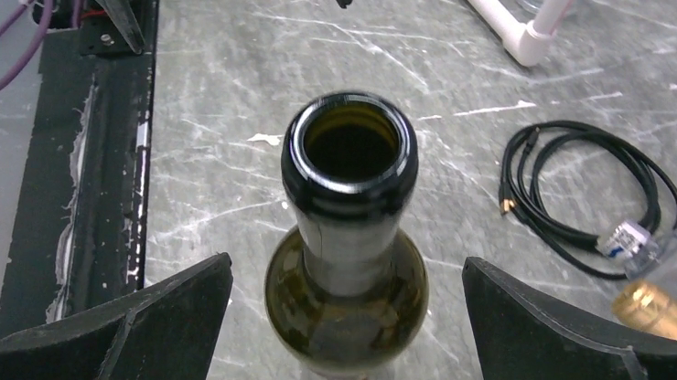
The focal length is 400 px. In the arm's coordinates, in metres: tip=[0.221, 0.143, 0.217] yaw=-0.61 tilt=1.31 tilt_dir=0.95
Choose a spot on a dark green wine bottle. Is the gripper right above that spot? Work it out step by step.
Dark green wine bottle: at (346, 282)
Spot straight below the gripper: (345, 343)
Error right in the picture: about 0.001 m
Error up in the picture: about -0.013 m (measured parallel to the ground, though from here the point appears above the landing spot)
Picture right, in the arm's axes = (cos(yaw), sin(yaw)) = (cos(-0.61), sin(-0.61)) = (0.820, -0.573)
Picture up, in the arm's axes = (-sin(yaw), cos(yaw)) = (0.573, 0.820)
Move = error right * picture right + error up * picture up = 0.001 * (0.820, -0.573) + (-0.013) * (0.573, 0.820) = (-0.007, -0.011) m
New position = tip + move = (0.221, 0.143) + (-0.007, -0.011) = (0.214, 0.132) m
Length of the move = sqrt((-0.007)^2 + (-0.011)^2) = 0.013 m
Lined up (within 0.02 m)? 0.013 < 0.02, so yes
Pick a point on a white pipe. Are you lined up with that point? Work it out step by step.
White pipe: at (526, 38)
Spot straight below the gripper: (345, 343)
Error right in the picture: about 0.198 m
Error up in the picture: about 0.328 m
Picture right, in the arm's axes = (cos(yaw), sin(yaw)) = (cos(-0.61), sin(-0.61)) = (0.820, -0.573)
Picture up, in the arm's axes = (-sin(yaw), cos(yaw)) = (0.573, 0.820)
Move = error right * picture right + error up * picture up = 0.198 * (0.820, -0.573) + 0.328 * (0.573, 0.820) = (0.350, 0.156) m
New position = tip + move = (0.221, 0.143) + (0.350, 0.156) = (0.571, 0.299) m
Length of the move = sqrt(0.350^2 + 0.156^2) = 0.383 m
Lined up (within 0.02 m)? 0.383 >= 0.02, so no
